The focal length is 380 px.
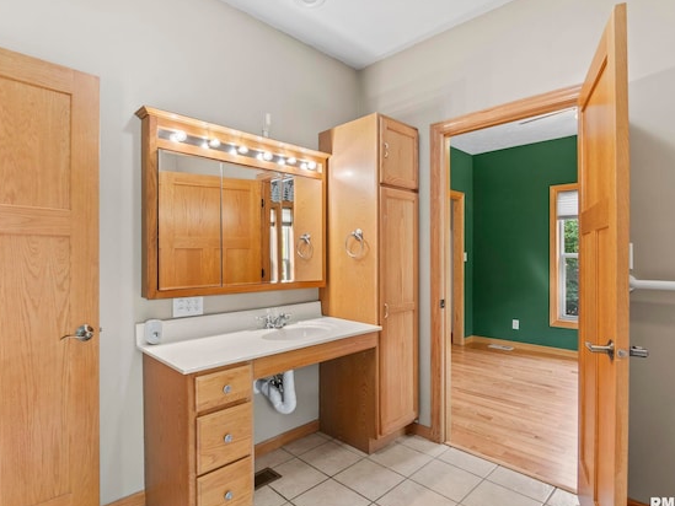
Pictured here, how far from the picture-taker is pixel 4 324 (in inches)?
55.9

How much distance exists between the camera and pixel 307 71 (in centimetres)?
272

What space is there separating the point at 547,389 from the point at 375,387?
85.4 inches

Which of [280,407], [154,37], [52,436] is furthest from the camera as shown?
[280,407]

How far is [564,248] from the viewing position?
16.2 feet

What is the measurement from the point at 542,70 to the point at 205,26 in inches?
75.3

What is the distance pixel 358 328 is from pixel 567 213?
12.5 feet

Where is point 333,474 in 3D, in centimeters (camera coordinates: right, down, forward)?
(-3, 128, 220)

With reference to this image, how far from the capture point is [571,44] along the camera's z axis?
2.10 meters

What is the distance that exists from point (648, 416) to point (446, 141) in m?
1.86

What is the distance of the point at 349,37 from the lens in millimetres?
2654

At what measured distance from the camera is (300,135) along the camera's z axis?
8.75 ft

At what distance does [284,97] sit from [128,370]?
1914 millimetres

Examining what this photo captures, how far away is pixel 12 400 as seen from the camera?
4.70 feet

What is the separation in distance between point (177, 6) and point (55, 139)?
3.39 feet

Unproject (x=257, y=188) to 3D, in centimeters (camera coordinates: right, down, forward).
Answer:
(-50, -40, 234)

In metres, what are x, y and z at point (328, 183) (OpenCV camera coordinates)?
(-0.07, -0.49, 2.70)

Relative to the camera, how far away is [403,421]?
2.55 metres

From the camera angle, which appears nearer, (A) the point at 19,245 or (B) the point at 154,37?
(A) the point at 19,245

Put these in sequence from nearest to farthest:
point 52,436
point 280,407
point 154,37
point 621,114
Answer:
point 621,114 < point 52,436 < point 154,37 < point 280,407

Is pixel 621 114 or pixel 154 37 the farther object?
pixel 154 37

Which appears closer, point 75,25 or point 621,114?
point 621,114

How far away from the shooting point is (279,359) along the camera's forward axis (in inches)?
73.6
